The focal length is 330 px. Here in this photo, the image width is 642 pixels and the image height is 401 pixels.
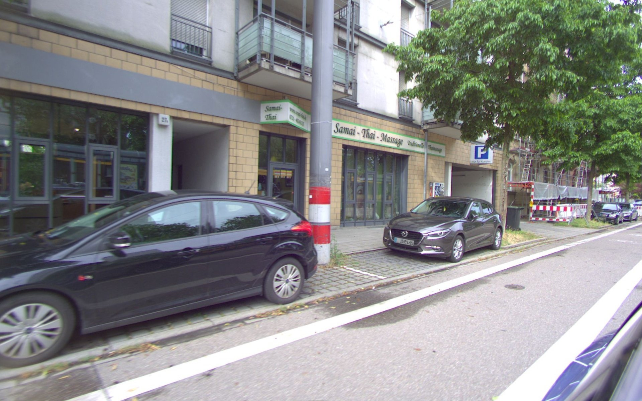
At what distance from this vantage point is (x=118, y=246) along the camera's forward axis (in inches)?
124

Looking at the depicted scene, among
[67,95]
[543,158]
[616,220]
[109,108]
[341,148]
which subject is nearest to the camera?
[67,95]

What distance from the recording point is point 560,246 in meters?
10.6

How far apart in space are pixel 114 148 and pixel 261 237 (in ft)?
17.7

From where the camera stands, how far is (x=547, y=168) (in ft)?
90.3

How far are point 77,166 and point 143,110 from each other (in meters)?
8.95

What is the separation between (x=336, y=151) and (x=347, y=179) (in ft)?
4.85

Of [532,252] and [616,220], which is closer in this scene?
[532,252]

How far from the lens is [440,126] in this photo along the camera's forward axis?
14566 mm

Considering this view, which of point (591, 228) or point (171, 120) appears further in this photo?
point (591, 228)

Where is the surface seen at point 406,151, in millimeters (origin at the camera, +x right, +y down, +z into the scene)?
(3887, -1871, 14309)

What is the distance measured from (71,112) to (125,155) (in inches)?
119

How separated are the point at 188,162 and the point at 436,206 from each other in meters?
8.31

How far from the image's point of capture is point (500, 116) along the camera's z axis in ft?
36.1

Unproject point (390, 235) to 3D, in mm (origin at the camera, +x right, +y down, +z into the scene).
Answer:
(1757, 892, 7933)

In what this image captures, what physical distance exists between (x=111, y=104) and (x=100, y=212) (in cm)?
411

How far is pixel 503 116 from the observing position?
11.0m

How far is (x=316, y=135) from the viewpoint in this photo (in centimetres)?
1097

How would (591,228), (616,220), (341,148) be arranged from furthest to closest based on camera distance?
(616,220)
(591,228)
(341,148)

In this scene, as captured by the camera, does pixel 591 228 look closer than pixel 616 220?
Yes

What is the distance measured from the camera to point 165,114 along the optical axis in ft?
26.0

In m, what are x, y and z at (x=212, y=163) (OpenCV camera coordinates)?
(-3.14, -0.95, 9.98)

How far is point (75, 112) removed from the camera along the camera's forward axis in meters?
8.24
